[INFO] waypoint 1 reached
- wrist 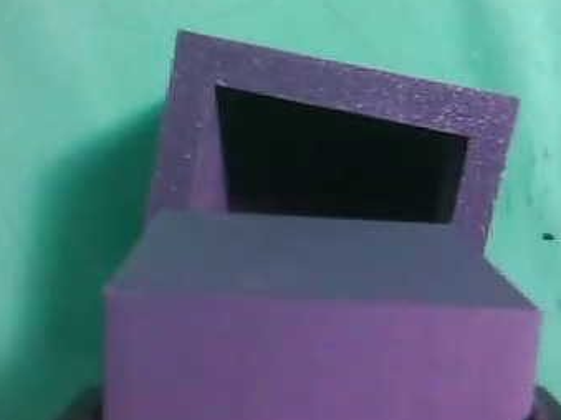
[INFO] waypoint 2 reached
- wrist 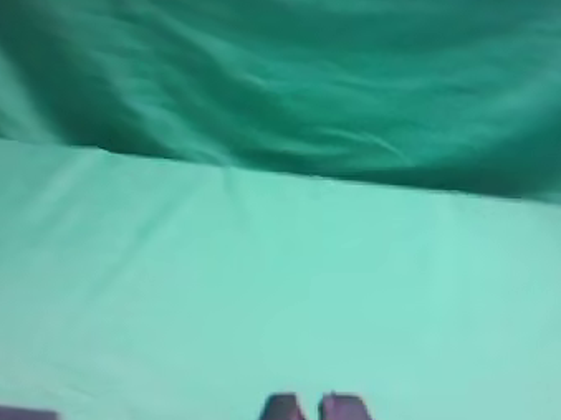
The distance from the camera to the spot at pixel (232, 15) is 77 centimetres.
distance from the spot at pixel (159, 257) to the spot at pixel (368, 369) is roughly 21 centimetres
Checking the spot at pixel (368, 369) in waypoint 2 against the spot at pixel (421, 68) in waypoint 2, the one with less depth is the spot at pixel (368, 369) in waypoint 2.
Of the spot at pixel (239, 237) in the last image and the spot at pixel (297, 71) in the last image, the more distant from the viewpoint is the spot at pixel (297, 71) in the last image.
